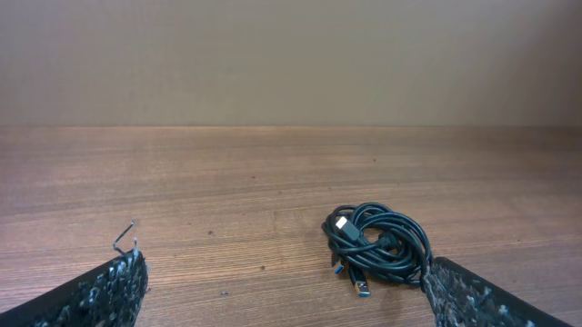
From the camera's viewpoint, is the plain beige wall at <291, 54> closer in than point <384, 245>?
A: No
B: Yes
A: No
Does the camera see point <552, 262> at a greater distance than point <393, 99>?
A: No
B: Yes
A: No
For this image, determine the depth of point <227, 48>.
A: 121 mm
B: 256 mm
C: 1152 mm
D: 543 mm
D: 543 mm
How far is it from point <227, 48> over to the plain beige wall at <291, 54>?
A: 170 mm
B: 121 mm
B: 121 mm
